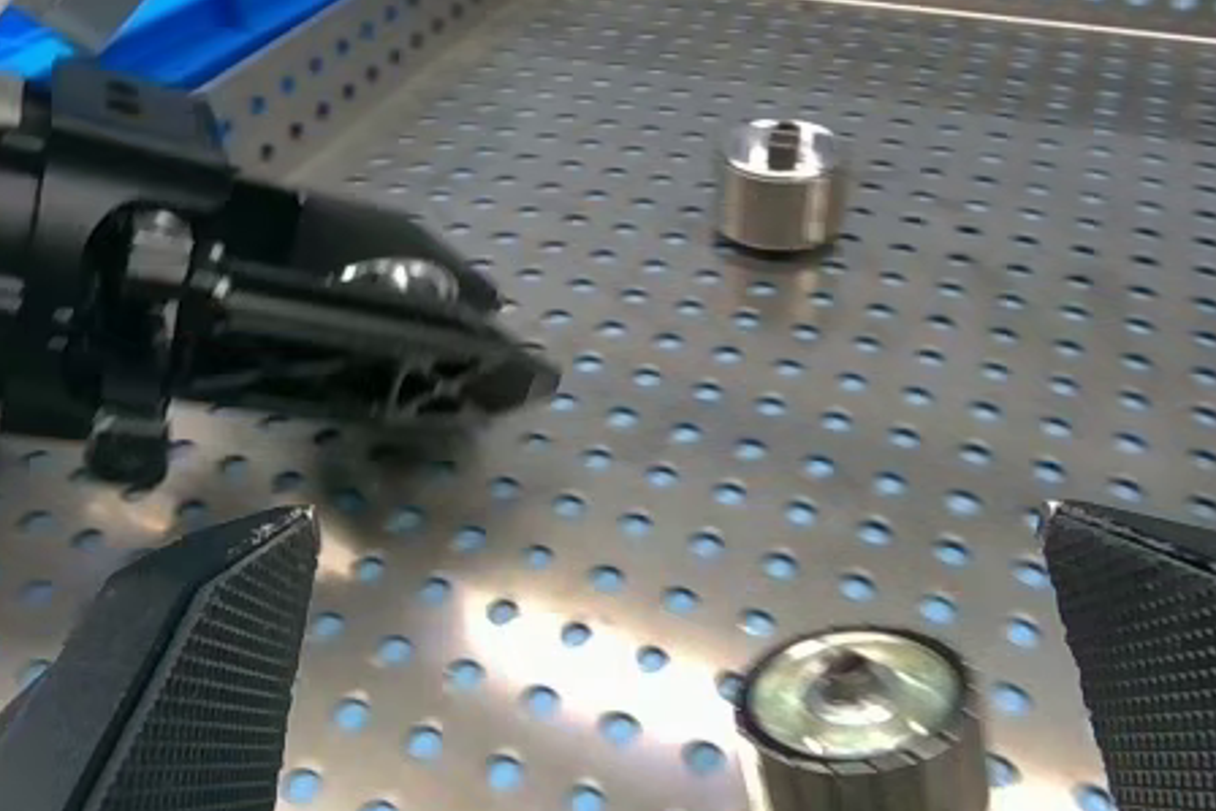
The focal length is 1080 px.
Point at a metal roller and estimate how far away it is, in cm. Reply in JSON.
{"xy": [864, 777], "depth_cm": 14.5}
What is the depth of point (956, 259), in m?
0.297
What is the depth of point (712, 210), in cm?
32.0
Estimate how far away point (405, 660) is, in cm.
20.2
